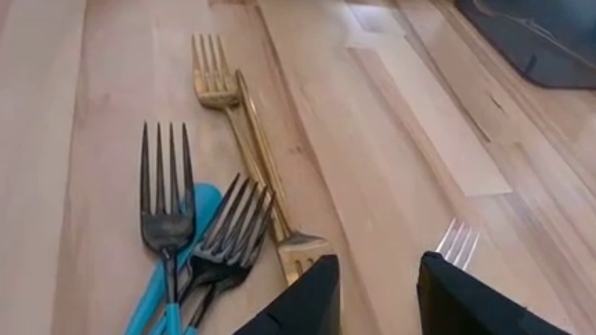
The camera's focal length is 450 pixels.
which is further from the gripper's fingertips, the grey bin near (x=573, y=43) or the silver fork near (x=457, y=247)? give the object's name.
grey bin
Tell me: right or left, which direction moves the gripper away from the blue handle near (x=208, y=195)?
right
Is advancing the gripper 0.066 metres too little to take its fingertips up to the blue handle near (x=208, y=195)?
Yes.
